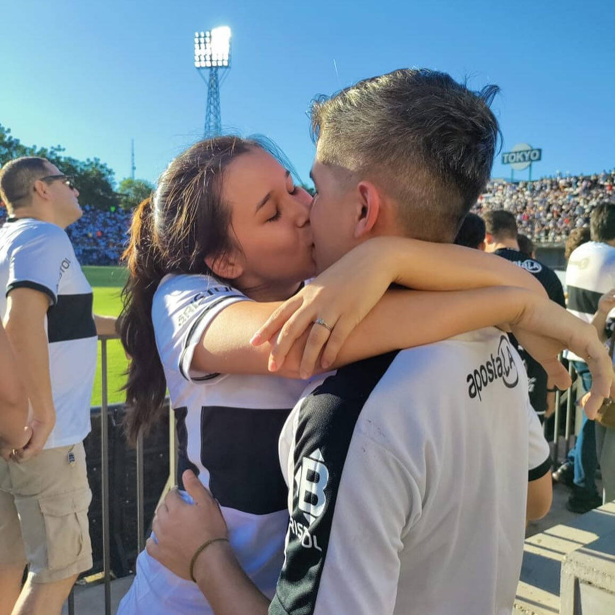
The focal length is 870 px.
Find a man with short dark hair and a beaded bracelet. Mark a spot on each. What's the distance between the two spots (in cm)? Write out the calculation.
Man with short dark hair: pixel (549, 281), depth ≈ 310.3 cm
Beaded bracelet: pixel (198, 553), depth ≈ 116.7 cm
Offset across the image ≈ 109.2 cm
Depth offset = 310.3 - 116.7 = 193.6 cm
Total distance = √(offset across the image² + depth offset²) = √(109.2² + 193.6²) = 222.3 cm
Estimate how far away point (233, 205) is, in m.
1.302
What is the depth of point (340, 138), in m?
1.164
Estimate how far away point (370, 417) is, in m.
0.987
